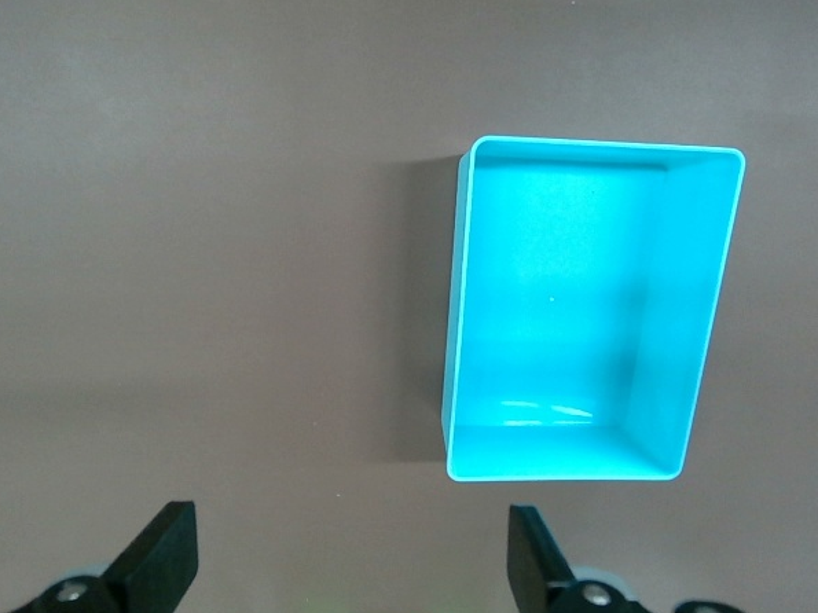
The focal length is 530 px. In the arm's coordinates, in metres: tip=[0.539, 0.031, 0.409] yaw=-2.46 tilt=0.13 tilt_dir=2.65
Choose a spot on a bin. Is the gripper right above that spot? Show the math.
Bin: at (455, 322)
Going straight down, the gripper lands at: (357, 288)
Error right in the picture: about 0.093 m
Error up in the picture: about -0.024 m
Picture right, in the arm's axes = (cos(yaw), sin(yaw)) = (cos(-2.46), sin(-2.46)) = (-0.777, -0.630)
Picture up, in the arm's axes = (-sin(yaw), cos(yaw)) = (0.630, -0.777)
Move = error right * picture right + error up * picture up = 0.093 * (-0.777, -0.630) + (-0.024) * (0.630, -0.777) = (-0.087, -0.040) m
Goal = tip + move = (0.539, 0.031) + (-0.087, -0.040) = (0.452, -0.009) m
Length of the move = sqrt((-0.087)^2 + (-0.040)^2) = 0.096 m
Lined up (within 0.02 m)? 0.096 >= 0.02, so no
